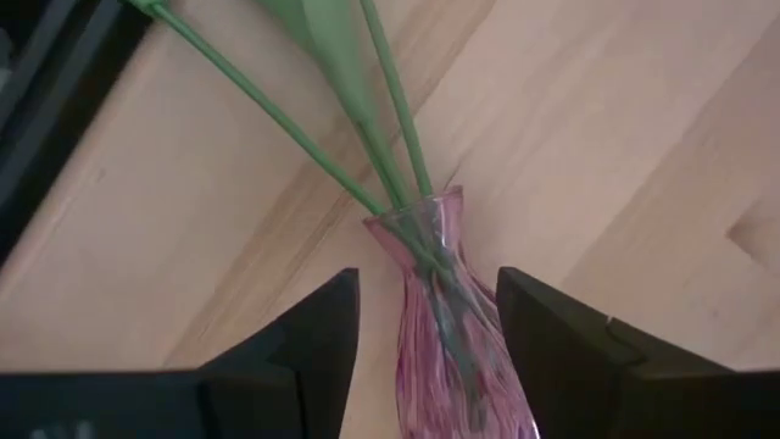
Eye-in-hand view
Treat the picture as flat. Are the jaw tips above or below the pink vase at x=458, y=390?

Above.

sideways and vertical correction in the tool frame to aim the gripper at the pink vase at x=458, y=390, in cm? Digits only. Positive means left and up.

-1.6, -5.6

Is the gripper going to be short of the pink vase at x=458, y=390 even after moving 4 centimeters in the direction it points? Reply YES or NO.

NO.

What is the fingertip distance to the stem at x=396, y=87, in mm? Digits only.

78

